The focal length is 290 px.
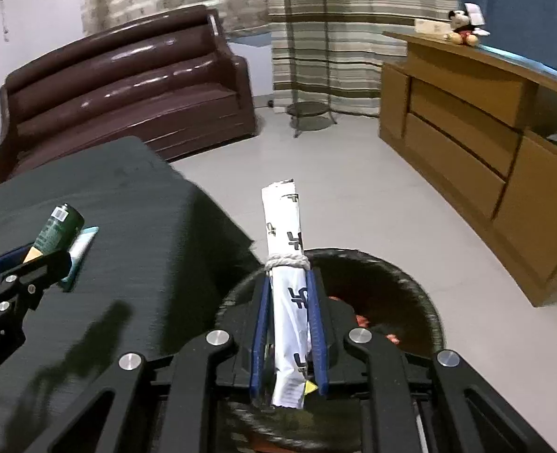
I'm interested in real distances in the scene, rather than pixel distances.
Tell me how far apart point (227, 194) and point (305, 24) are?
127.4 cm

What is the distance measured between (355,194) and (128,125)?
1278 mm

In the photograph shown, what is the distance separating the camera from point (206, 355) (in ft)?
0.225

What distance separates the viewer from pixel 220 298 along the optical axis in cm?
33.2

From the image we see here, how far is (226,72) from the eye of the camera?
1629 millimetres

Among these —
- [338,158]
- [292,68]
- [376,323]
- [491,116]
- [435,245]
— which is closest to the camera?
[376,323]

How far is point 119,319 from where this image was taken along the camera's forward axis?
0.181 metres

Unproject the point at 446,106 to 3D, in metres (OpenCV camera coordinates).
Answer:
(0.657, -0.462, 0.919)

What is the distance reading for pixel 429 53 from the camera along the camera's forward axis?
86.4 centimetres

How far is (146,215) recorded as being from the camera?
275mm

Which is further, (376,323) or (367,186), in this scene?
(367,186)

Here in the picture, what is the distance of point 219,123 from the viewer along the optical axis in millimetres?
1639

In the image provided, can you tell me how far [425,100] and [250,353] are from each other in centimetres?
130.3

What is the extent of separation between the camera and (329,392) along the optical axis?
6.3 cm

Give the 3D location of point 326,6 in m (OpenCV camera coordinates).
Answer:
(0.302, -1.424, 1.459)

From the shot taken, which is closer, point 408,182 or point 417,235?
point 417,235

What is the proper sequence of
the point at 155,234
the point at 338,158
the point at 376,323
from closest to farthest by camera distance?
1. the point at 155,234
2. the point at 376,323
3. the point at 338,158

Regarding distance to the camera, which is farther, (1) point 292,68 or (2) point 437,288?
(1) point 292,68

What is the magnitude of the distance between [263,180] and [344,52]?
107.1 cm

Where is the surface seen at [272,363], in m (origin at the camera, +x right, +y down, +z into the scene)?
(-0.002, 0.045, 0.087)

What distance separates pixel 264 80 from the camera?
207.2 cm

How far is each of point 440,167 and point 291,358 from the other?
1252 mm

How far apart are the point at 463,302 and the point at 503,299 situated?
0.160 metres
